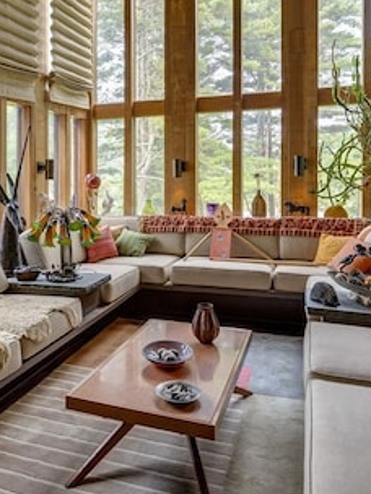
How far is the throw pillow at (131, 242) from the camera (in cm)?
548.4
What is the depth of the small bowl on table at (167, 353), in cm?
259.4
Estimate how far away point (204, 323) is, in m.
2.805
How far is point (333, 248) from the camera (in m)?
4.871
